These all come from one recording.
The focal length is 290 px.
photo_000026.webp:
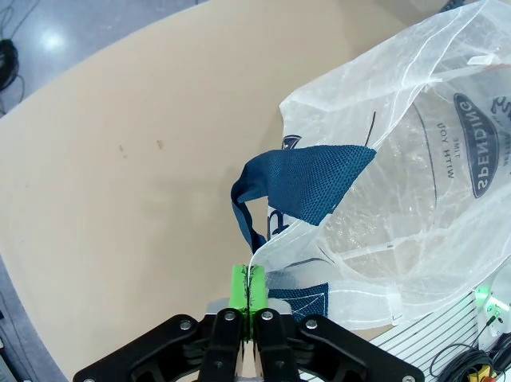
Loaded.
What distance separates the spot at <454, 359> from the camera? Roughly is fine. Around 0.58 metres.
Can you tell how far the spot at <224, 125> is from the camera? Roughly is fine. 0.38 metres from the camera.
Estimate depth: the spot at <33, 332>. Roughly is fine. Somewhere near 1.22 metres.
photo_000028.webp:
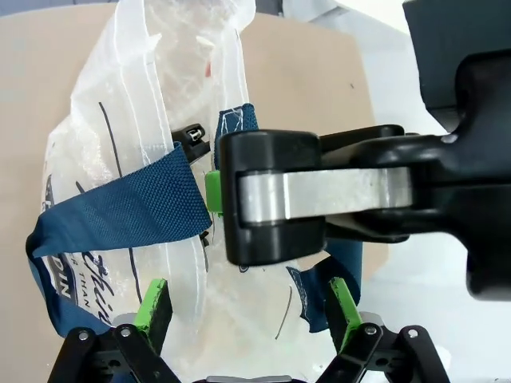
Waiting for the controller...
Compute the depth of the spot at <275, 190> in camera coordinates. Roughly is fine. About 0.06 metres.
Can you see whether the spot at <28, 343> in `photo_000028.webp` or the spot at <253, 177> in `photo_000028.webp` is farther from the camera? The spot at <28, 343> in `photo_000028.webp` lies farther out.
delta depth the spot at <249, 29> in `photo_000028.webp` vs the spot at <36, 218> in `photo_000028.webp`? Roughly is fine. The gap is 0.17 metres.
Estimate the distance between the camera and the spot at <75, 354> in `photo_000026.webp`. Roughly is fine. I'd say 0.38 metres.
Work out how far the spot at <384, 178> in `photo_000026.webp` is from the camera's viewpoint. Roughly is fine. 0.37 metres.
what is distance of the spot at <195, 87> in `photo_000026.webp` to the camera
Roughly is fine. Its depth is about 0.38 metres.
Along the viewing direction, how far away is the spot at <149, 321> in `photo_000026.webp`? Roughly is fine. Its depth is about 0.39 metres.
